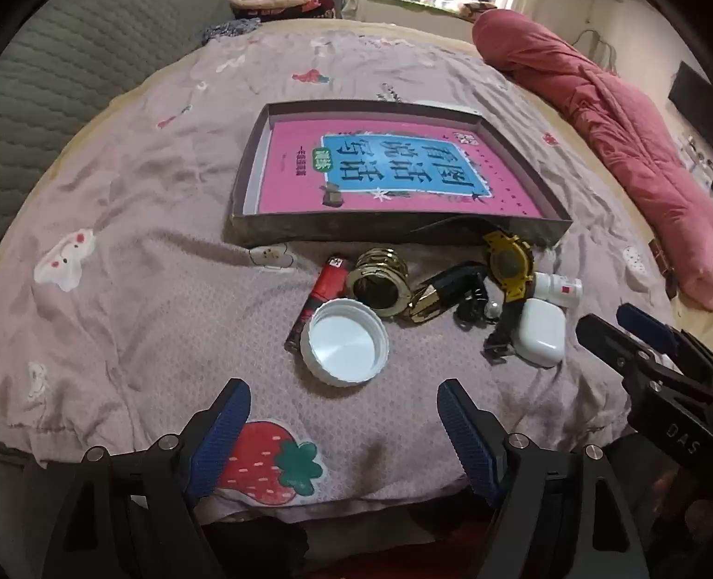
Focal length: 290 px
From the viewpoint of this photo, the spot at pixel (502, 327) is one hundred ninety-two millimetres away.
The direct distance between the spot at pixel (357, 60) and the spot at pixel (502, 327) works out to six hundred twenty-three millimetres.
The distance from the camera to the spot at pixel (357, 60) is four hundred eighty-six millimetres.
